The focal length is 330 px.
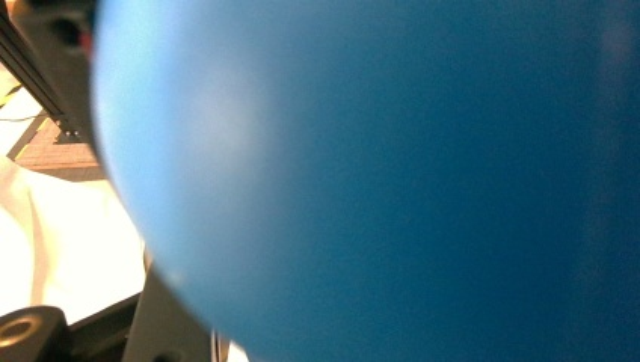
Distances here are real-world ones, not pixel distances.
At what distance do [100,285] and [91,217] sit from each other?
0.274ft

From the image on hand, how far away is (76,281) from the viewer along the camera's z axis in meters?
0.312

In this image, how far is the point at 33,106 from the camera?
152.3 cm

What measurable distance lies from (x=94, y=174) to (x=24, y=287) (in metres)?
1.139

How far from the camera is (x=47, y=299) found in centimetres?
28.8

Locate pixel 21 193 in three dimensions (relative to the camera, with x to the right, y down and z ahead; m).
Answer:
(-0.310, 0.014, 0.339)

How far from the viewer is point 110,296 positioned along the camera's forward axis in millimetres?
325

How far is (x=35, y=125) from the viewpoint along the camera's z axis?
143.4 centimetres

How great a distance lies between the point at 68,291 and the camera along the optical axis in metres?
0.302

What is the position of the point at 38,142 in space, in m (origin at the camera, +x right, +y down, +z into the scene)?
(-1.180, -0.159, 1.367)

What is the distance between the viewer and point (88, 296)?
0.310 metres

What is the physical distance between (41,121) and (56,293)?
1.570 m

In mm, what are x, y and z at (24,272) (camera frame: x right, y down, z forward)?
(-261, 82, 289)

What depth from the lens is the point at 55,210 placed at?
34.5cm

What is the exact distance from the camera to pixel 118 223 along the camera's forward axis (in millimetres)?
379
